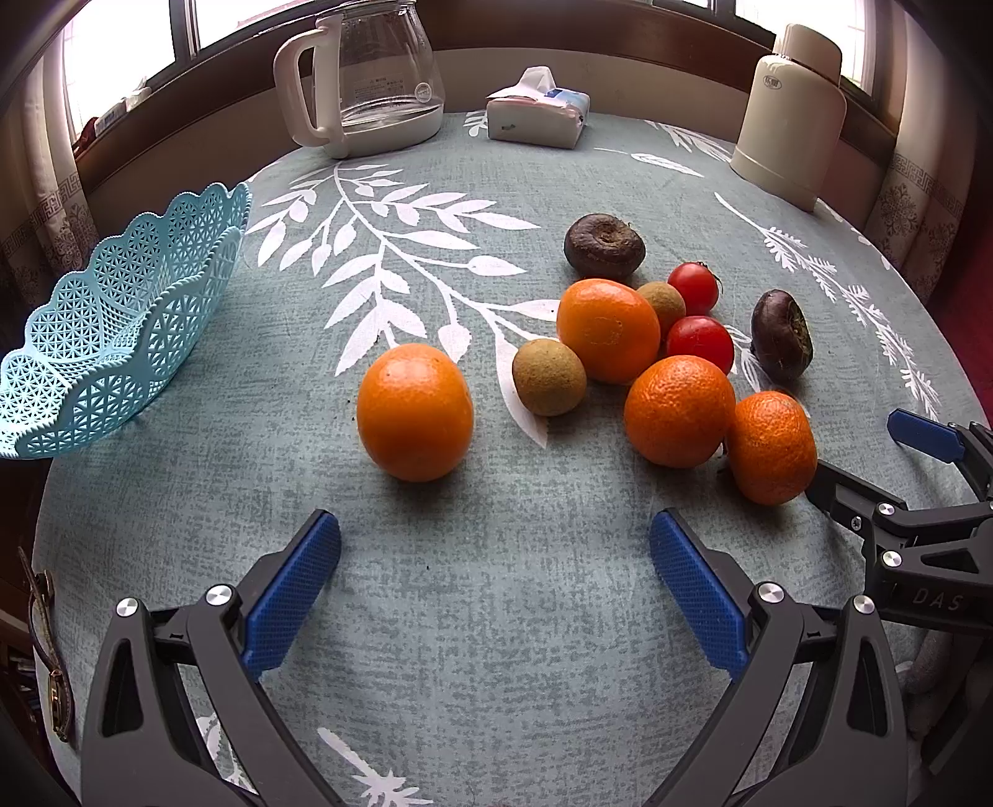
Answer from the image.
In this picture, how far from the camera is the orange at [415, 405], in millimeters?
102 mm
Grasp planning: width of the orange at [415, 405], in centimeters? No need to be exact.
3 cm
